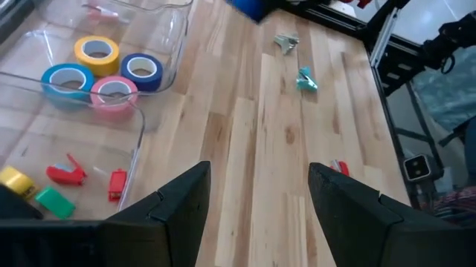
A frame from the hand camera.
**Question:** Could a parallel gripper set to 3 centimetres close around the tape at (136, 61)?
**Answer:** Nope

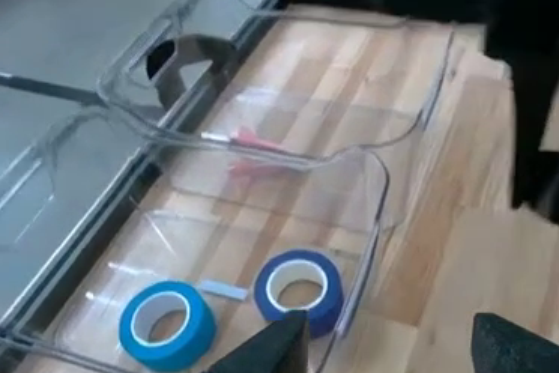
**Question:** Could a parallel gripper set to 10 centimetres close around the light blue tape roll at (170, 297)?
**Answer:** Yep

